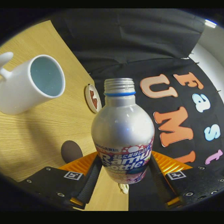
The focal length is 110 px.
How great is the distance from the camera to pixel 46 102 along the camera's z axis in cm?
21.6

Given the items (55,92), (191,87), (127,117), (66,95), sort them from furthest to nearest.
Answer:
(191,87)
(66,95)
(55,92)
(127,117)

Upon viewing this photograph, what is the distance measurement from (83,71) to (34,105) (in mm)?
513

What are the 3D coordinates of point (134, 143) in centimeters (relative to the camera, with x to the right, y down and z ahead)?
(1.9, 3.1, 8.9)

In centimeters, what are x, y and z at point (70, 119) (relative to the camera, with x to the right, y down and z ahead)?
(-12.8, 2.7, 31.8)

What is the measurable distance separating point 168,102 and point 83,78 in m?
0.656

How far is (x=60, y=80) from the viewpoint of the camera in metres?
0.153

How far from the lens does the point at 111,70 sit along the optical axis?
0.880 metres

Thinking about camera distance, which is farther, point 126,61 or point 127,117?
point 126,61

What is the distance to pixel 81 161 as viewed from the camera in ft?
0.362

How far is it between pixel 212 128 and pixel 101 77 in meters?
1.114

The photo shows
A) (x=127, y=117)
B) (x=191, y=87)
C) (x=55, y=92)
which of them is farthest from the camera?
(x=191, y=87)

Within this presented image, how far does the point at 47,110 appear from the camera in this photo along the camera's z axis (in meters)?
0.216

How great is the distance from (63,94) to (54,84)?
0.546 ft

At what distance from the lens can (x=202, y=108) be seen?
69.1 cm

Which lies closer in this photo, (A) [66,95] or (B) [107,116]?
(B) [107,116]

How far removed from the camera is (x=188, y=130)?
0.687 metres

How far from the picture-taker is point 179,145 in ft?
2.229

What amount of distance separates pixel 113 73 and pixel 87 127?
641 mm

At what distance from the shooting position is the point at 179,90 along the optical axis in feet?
2.533

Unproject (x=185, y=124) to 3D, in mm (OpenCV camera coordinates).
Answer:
(574, 115, 701)

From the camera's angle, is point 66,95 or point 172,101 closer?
point 66,95

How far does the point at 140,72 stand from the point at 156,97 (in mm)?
304
